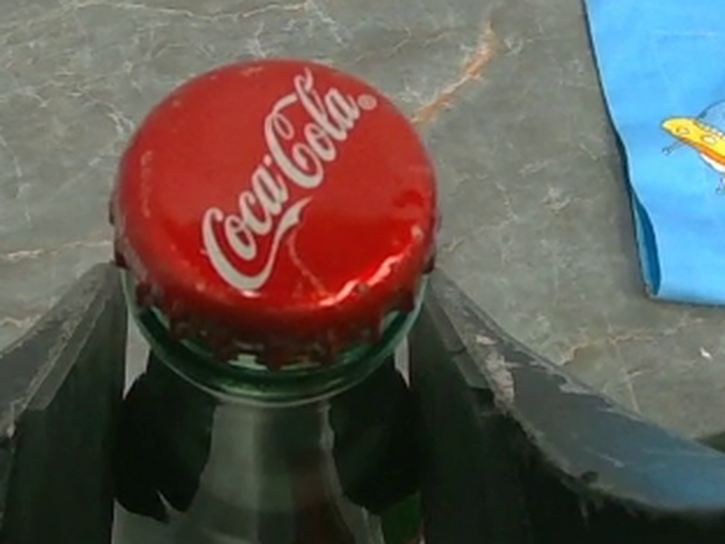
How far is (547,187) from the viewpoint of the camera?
374mm

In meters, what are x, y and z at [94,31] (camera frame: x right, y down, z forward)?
(-0.118, -0.105, 0.381)

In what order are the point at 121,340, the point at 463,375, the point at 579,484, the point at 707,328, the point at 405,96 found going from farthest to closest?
the point at 405,96
the point at 707,328
the point at 121,340
the point at 463,375
the point at 579,484

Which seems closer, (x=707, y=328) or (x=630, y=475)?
(x=630, y=475)

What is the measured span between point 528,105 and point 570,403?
1.028 ft

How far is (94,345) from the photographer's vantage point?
0.11m

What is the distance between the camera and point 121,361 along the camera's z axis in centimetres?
12.7

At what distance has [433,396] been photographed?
0.396 ft

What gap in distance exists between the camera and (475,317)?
12.2cm

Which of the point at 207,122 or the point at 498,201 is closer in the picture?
the point at 207,122

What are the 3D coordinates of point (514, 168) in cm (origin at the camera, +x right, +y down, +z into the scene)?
(6.2, -4.3, 37.5)

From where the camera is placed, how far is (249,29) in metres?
0.39

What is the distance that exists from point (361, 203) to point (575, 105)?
1.092 feet

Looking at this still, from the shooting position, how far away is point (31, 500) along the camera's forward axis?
0.08 m

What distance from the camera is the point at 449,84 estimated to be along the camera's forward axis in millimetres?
392

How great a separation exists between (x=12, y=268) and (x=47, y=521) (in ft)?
0.85

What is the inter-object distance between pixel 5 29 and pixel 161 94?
0.257 ft

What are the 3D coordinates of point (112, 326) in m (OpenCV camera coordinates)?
(-0.033, 0.007, 0.120)

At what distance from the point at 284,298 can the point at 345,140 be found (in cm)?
1.6

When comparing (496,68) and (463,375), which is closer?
(463,375)

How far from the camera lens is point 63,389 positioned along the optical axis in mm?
95

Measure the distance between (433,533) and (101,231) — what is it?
0.24 m

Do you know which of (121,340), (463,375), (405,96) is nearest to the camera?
(463,375)
